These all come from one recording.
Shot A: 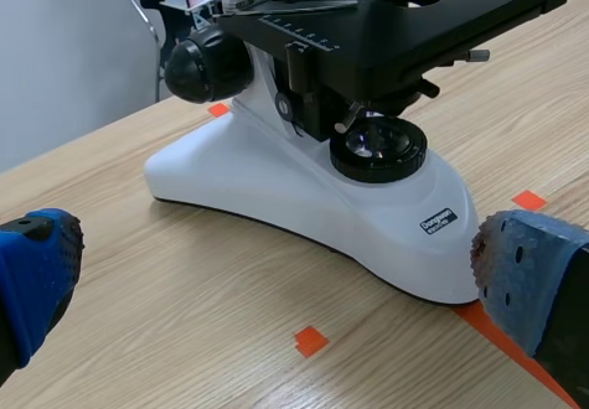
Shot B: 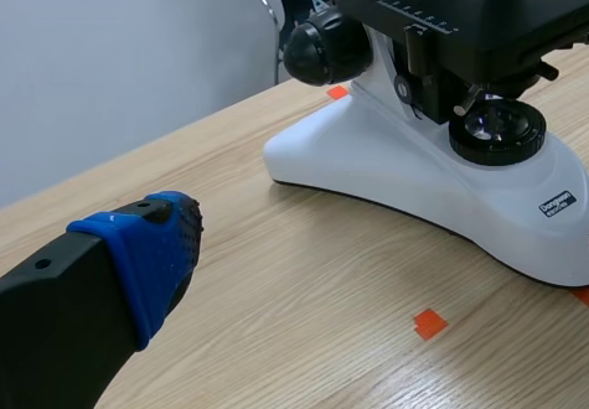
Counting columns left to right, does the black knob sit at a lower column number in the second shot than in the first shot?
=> No
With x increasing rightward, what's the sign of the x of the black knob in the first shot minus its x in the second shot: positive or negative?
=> Negative
